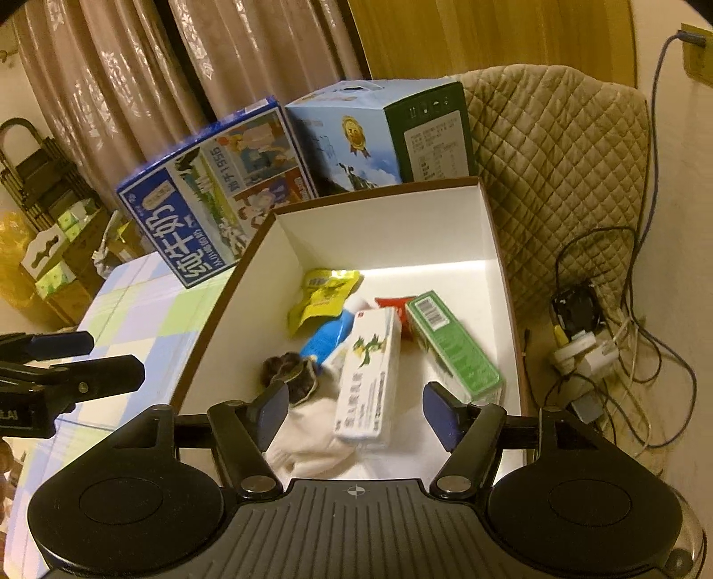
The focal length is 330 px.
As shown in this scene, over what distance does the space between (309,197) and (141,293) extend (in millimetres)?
416

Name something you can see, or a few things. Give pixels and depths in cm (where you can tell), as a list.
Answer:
- white cloth (311,440): 25.3 cm
- floor (624,348): 54.9 cm
- dark scrunchie (290,374)

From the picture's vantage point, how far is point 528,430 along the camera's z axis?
81 mm

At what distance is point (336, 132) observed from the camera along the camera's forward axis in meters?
0.396

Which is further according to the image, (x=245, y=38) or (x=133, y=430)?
(x=245, y=38)

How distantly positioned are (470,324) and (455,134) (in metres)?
0.230

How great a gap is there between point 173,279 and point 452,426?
2.095 feet

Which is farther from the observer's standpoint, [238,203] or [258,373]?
[238,203]

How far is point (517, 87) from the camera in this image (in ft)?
1.268

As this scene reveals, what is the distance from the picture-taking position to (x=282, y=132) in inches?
16.70

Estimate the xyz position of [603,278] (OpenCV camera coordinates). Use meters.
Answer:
(0.536, -0.065, 0.576)

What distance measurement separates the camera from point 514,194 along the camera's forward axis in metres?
0.487

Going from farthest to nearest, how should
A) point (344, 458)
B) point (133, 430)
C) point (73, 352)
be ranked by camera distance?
point (344, 458)
point (73, 352)
point (133, 430)

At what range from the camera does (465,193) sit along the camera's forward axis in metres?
0.329

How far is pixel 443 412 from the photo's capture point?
0.103 m

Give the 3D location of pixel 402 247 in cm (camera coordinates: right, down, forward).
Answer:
(5.8, -7.4, 40.0)

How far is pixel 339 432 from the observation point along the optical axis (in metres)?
0.241

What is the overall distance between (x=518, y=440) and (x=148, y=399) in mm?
475
